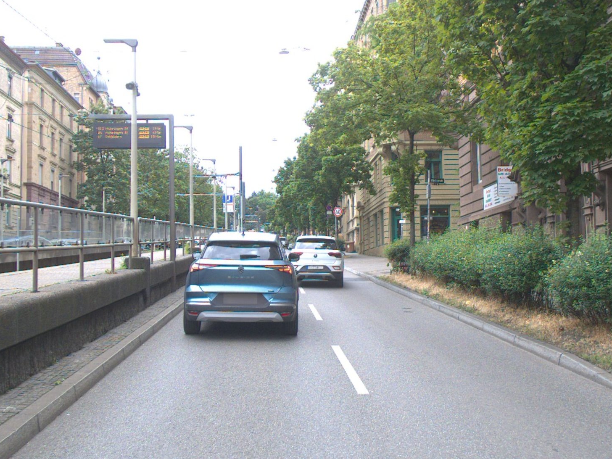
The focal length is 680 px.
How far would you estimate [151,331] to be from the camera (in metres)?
10.1

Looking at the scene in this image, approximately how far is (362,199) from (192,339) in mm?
45162

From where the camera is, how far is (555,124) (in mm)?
10825

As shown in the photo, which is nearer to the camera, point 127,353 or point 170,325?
point 127,353

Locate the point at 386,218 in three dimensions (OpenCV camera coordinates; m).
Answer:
(5.23, -0.69, 43.76)

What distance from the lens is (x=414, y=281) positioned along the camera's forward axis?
20092 mm

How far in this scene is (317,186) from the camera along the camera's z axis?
152 ft

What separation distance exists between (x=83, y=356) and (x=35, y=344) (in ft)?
3.87

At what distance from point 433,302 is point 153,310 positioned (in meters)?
6.43

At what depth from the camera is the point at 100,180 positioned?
6940cm

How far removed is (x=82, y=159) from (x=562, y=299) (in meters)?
76.1

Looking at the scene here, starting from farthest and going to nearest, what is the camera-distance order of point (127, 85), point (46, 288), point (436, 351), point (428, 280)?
1. point (428, 280)
2. point (127, 85)
3. point (436, 351)
4. point (46, 288)

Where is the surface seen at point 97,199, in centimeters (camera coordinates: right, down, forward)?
(-2095, -286, 6882)

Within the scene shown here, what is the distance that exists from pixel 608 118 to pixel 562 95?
0.79 meters

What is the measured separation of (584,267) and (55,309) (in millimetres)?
6302

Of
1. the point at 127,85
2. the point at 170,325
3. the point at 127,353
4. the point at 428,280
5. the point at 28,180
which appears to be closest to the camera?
the point at 127,353

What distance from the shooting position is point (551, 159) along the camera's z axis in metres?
10.2

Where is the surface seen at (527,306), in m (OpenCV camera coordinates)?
(3.88, 1.29, 11.79)

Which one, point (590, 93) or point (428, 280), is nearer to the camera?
point (590, 93)

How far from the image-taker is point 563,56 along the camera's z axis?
9.97m

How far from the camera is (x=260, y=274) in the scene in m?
9.52

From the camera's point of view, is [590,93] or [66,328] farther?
[590,93]

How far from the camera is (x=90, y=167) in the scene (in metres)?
71.5
